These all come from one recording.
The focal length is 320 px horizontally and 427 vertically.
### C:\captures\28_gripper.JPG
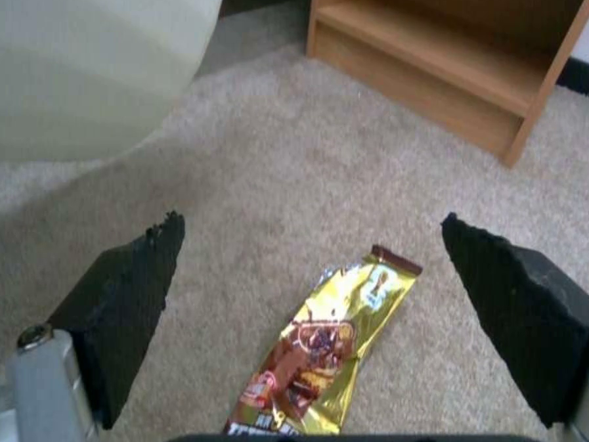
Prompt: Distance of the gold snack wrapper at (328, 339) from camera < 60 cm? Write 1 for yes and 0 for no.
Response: 1

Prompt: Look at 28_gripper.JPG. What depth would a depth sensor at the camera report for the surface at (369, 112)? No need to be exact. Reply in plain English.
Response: Its depth is about 53 cm.

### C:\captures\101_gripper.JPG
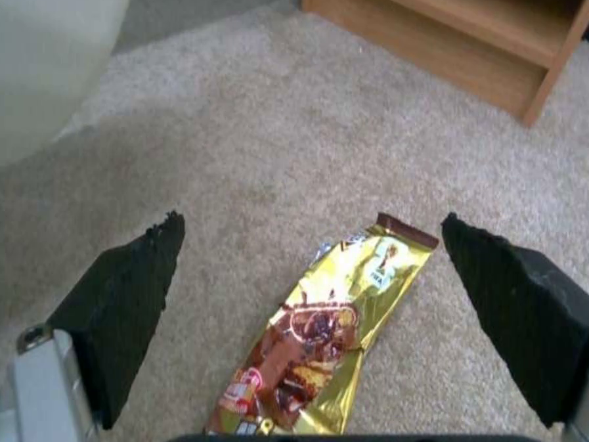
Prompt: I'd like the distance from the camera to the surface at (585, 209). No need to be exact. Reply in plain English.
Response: Close to 35 cm.

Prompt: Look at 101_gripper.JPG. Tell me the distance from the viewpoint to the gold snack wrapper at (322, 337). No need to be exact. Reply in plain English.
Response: Approximately 21 cm.

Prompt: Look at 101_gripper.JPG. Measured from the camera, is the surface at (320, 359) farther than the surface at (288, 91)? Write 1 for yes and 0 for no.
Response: 0

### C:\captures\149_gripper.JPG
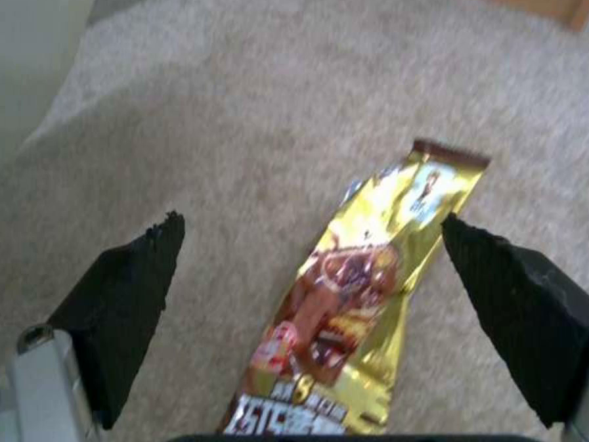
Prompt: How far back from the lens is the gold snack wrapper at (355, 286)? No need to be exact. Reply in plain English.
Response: It's 19 cm away.

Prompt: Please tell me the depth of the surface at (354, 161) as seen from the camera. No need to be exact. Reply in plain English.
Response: Around 26 cm.

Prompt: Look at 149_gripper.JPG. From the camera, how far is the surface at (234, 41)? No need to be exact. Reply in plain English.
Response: Around 36 cm.

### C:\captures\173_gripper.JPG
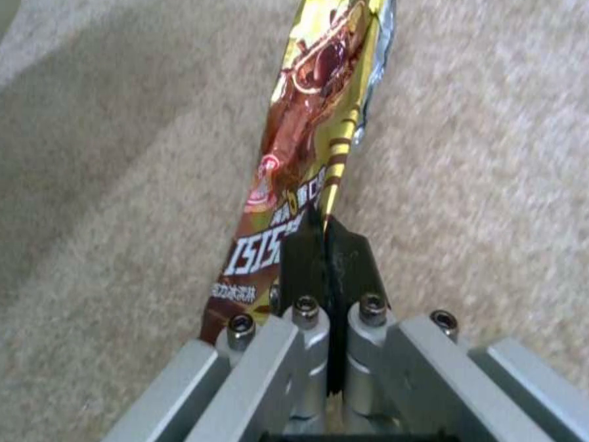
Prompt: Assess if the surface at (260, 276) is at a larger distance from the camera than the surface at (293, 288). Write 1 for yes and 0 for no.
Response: 1

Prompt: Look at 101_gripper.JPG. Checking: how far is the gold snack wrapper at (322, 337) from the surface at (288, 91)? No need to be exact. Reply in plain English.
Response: Roughly 28 cm in a straight line.

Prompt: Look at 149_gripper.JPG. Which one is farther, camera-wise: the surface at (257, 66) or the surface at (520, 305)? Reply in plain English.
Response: The surface at (257, 66) lies farther out.

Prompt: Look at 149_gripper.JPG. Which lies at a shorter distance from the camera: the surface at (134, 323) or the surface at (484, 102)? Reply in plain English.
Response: The surface at (134, 323) sits closer.

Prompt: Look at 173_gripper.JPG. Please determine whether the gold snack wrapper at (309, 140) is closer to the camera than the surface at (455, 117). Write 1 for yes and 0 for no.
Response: 1

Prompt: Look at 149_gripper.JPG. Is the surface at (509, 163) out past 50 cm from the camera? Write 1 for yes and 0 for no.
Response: 0

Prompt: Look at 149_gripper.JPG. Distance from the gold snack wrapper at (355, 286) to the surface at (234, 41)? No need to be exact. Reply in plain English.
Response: ~27 cm

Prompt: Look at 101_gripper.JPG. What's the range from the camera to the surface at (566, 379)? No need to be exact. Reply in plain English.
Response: Close to 7 cm.

